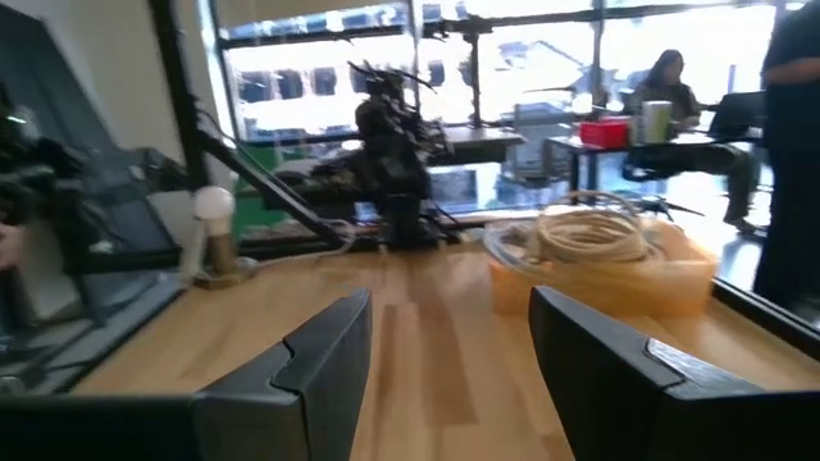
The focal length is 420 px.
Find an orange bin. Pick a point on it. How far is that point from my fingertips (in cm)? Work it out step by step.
Where the fingertips would meet: pixel (458, 302), depth: about 10.9 cm
Orange bin: pixel (661, 287), depth: about 45.7 cm
Forward = object depth - fingertip depth = 45.7 - 10.9 = 34.8 cm
Right of the fingertips: about 25.9 cm
Down from the fingertips: about 4.3 cm
Distance = sqrt(forward^2 + right^2 + down^2) = sqrt(34.8^2 + 25.9^2 + 4.3^2) = 43.6 cm
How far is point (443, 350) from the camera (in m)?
0.443
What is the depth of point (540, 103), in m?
3.318
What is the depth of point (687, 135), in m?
2.384
